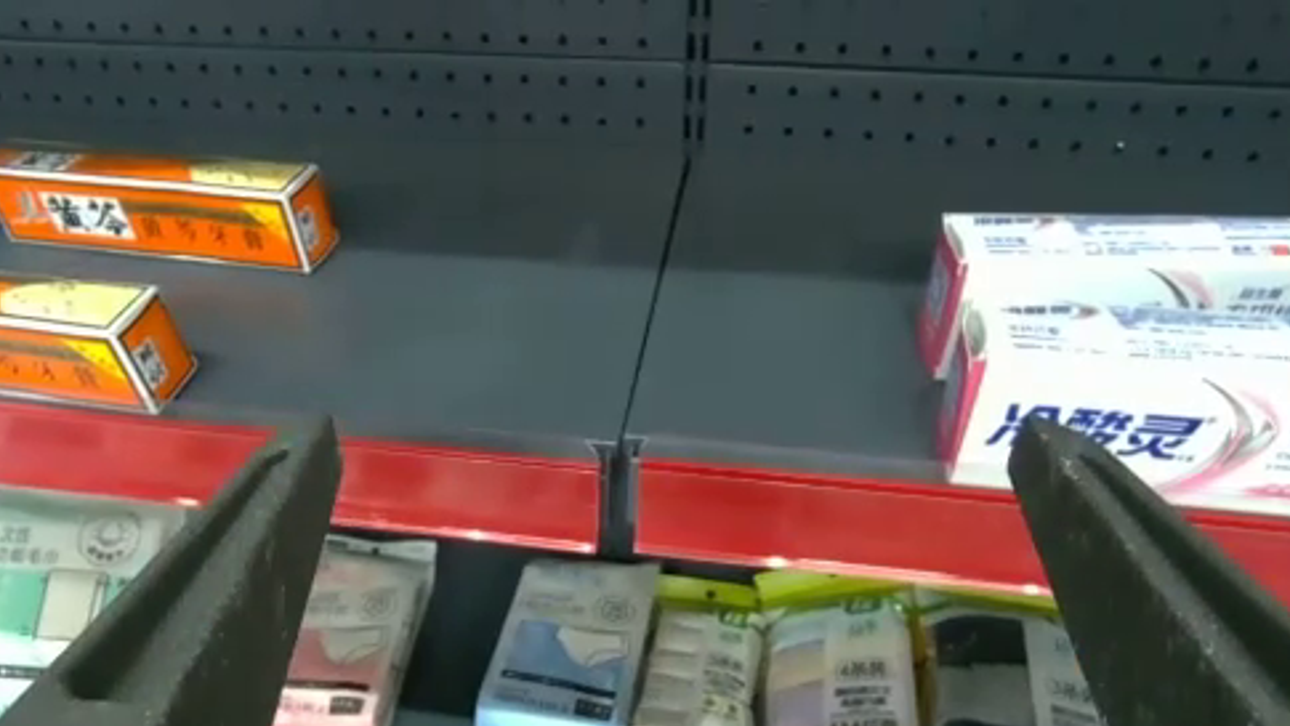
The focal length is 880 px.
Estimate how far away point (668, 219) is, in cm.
49.7
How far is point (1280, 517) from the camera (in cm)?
31.9
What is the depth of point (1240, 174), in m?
0.51
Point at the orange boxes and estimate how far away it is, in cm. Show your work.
Position in the image: (150, 206)
Edges: (149, 254), (155, 159)
Size in pixels = sqrt((155 - 149)^2 + (254 - 159)^2) = 95 px
True size: about 5.1 cm
Depth = focal length * true size / size in pixels = 880 * 5.1 / 95 = 47.2 cm
